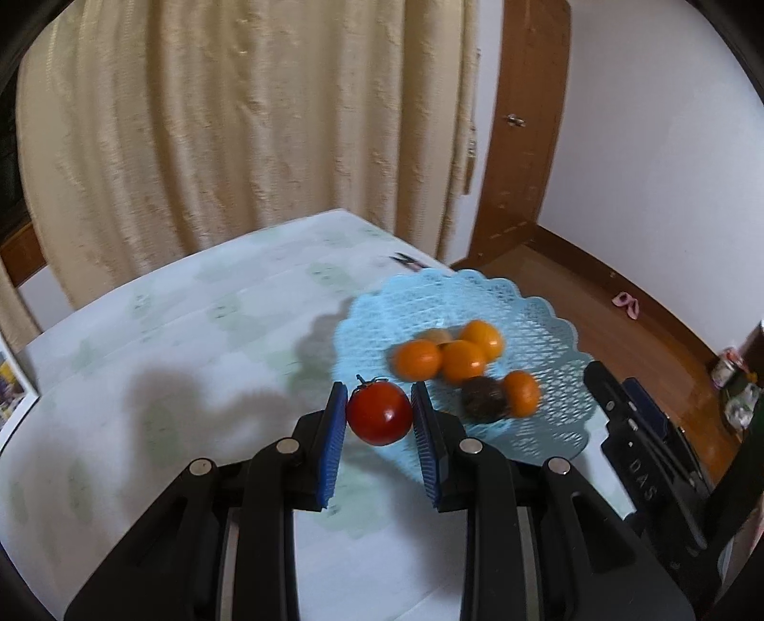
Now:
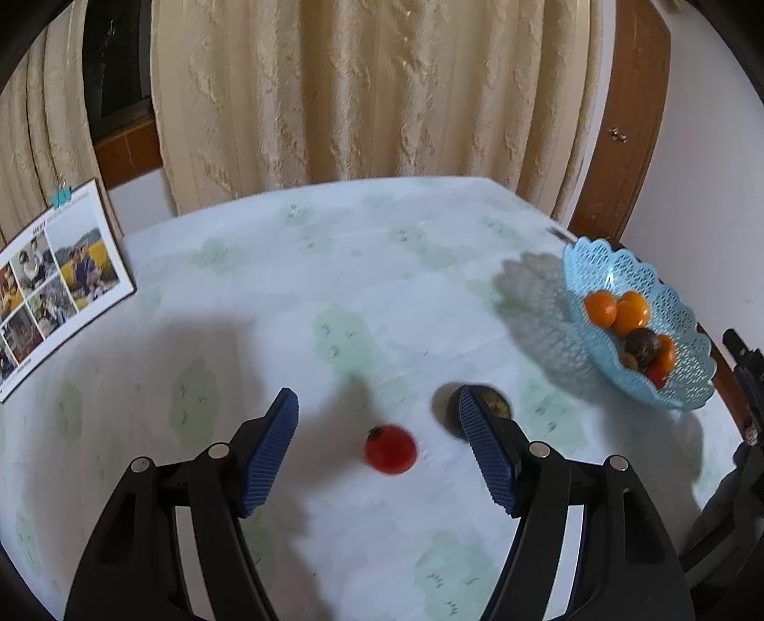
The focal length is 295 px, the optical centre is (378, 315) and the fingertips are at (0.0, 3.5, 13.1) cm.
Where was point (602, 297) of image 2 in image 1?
[415, 346]
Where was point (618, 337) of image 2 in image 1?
[449, 385]
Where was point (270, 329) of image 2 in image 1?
[113, 430]
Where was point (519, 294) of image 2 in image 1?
[320, 357]
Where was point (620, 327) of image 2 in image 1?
[450, 373]
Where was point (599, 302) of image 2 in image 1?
[410, 353]
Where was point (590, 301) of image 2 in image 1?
[398, 353]
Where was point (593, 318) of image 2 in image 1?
[404, 372]
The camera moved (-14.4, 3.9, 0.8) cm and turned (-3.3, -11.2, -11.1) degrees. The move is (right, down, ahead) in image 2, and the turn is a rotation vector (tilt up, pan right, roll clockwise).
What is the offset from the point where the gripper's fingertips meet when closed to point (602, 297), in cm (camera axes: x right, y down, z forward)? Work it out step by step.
In image 1: (415, 346)
Lens distortion: too large to triangulate
Depth ≈ 22.1 cm
Right of the camera ≈ 21.4 cm
Down from the camera ≈ -1.7 cm
Offset = (right, down, depth) - fingertips = (21.4, -1.7, 22.1) - (0.0, 3.5, 13.1) = (21.4, -5.2, 9.0) cm
Between the fingers? no
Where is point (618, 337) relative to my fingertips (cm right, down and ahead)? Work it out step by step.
In image 1: (449, 385)
Lens distortion: too large to triangulate
Depth ≈ 22.4 cm
Right of the camera ≈ 24.2 cm
Down from the camera ≈ 2.2 cm
Offset = (right, down, depth) - fingertips = (24.2, 2.2, 22.4) - (0.0, 3.5, 13.1) = (24.2, -1.3, 9.3) cm
Between the fingers? no
